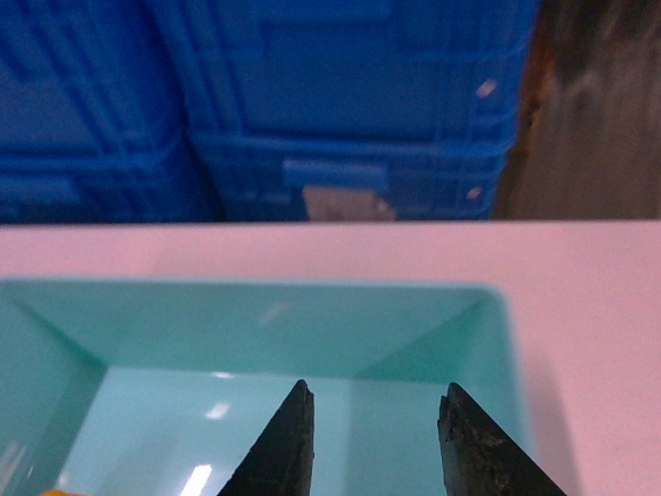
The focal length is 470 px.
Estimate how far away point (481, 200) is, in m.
0.464
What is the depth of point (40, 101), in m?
0.422
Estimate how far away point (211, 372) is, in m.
0.347
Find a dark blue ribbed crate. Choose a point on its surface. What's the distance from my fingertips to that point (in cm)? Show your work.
Where the fingertips would meet: pixel (371, 402), depth: about 10.1 cm
Dark blue ribbed crate: pixel (420, 71), depth: about 37.5 cm
Forward = object depth - fingertip depth = 37.5 - 10.1 = 27.4 cm
Right of the fingertips: about 6.4 cm
Down from the fingertips: about -20.2 cm
Distance = sqrt(forward^2 + right^2 + down^2) = sqrt(27.4^2 + 6.4^2 + (-20.2)^2) = 34.6 cm
